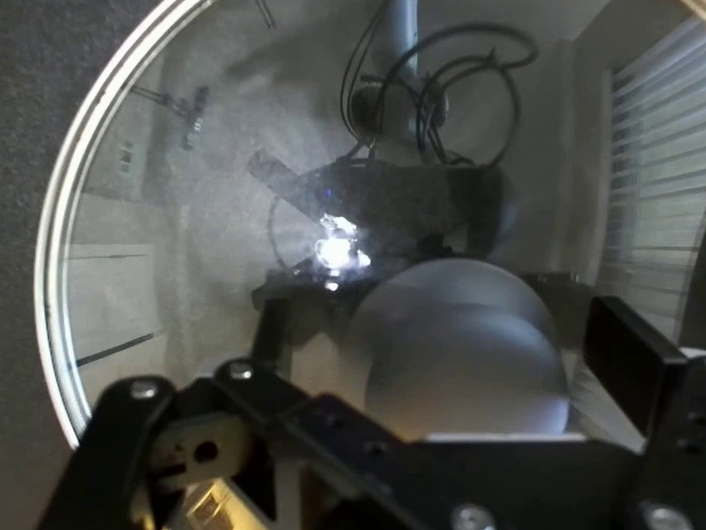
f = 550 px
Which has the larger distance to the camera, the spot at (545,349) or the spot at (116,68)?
When the spot at (545,349) and the spot at (116,68) are compared by camera distance, the farther is the spot at (116,68).
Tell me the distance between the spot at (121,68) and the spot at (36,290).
The straight-line distance between the spot at (121,68) and the spot at (36,290) is 8.0 cm.
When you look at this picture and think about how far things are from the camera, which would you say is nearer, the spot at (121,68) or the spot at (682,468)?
In the comparison between the spot at (121,68) and the spot at (682,468), the closer to the camera is the spot at (682,468).
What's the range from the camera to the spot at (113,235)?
The distance from the camera to the spot at (113,235) is 18.9 cm.
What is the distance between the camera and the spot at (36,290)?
The spot at (36,290) appears at a camera distance of 18.3 cm.
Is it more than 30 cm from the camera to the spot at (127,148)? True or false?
false
